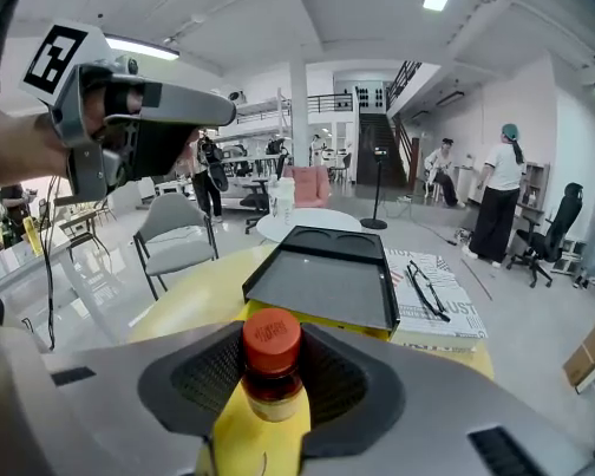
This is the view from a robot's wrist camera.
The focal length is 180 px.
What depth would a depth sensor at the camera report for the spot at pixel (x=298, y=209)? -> 1.08 m
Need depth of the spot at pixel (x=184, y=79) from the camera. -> 2.49 m
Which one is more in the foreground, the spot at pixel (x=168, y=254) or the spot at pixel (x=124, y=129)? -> the spot at pixel (x=124, y=129)
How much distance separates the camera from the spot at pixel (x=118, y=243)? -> 2.18 m
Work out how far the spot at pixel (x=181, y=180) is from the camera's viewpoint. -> 2.48 m
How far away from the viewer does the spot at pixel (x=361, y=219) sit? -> 2.92 m
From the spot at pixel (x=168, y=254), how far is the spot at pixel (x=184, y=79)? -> 3.94 m
